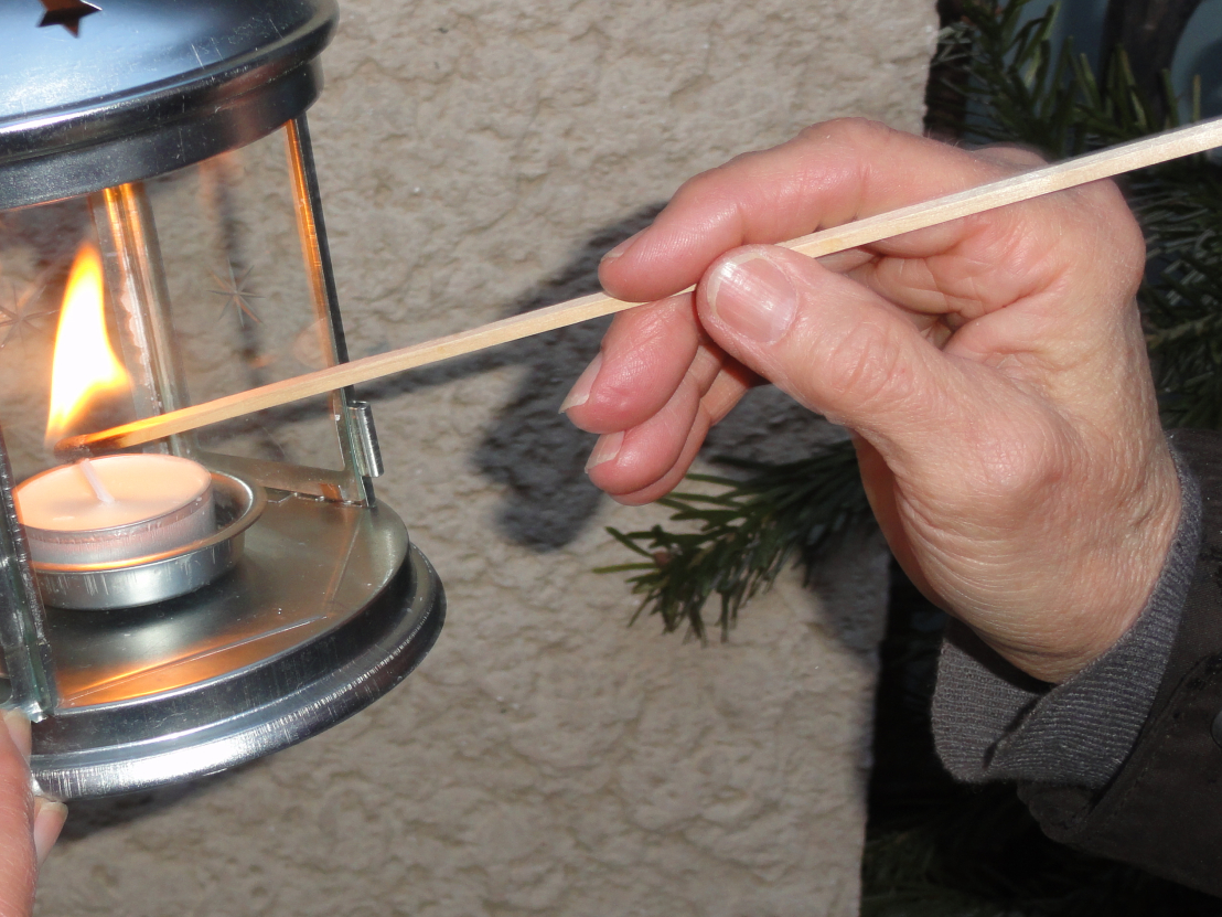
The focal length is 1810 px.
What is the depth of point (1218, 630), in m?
0.370
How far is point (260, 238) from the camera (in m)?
0.365
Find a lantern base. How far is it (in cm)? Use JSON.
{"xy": [234, 652], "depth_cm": 32.7}
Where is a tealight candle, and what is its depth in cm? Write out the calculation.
Position in the image: (115, 509)
Edges: (21, 520), (210, 497)
Size in the image = √((210 - 21)² + (520 - 497)²) = 190 px
Real size ≈ 3.7 cm
Distance from the camera = focal length × real size / size in the image = 1810 × 3.7 / 190 = 35.2 cm
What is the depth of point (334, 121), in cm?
46.0
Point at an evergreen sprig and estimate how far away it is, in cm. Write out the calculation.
Position in the image: (741, 534)
Edges: (635, 590), (857, 470)
Size in the image = √((857 - 635)² + (590 - 470)²) = 252 px
Real size ≈ 6.8 cm
Distance from the camera = focal length × real size / size in the image = 1810 × 6.8 / 252 = 48.8 cm
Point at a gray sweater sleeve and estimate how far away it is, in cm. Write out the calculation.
Position in the image: (1068, 711)
Edges: (954, 775), (1198, 544)
Size in the image = √((1198 - 954)² + (775 - 544)²) = 336 px
Real size ≈ 7.1 cm
Distance from the camera = focal length × real size / size in the image = 1810 × 7.1 / 336 = 38.2 cm
